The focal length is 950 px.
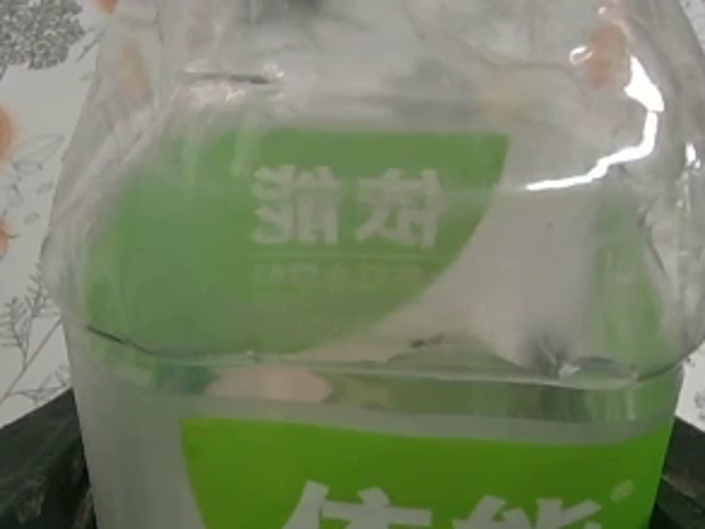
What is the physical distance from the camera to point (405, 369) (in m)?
0.07

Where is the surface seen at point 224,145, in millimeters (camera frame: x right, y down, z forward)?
(-9, -9, 70)

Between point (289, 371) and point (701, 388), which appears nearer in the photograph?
point (289, 371)

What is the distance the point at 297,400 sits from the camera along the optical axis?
70mm

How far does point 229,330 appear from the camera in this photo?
7.0cm

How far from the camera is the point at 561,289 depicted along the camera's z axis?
0.07 meters

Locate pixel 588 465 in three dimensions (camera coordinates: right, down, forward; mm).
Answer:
(18, 15, 72)

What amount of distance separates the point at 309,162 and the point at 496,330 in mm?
18

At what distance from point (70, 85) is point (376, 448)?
1.388 feet

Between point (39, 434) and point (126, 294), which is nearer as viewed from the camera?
point (126, 294)

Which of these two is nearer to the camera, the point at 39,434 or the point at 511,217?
the point at 511,217

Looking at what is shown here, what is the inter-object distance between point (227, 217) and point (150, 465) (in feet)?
0.07

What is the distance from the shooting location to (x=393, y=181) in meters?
0.07

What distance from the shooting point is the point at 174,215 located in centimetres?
7.0

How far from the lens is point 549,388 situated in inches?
2.78

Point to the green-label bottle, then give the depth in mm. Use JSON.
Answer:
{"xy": [386, 371], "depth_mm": 69}

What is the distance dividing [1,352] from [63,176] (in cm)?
8.3

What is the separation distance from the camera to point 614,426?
0.07m
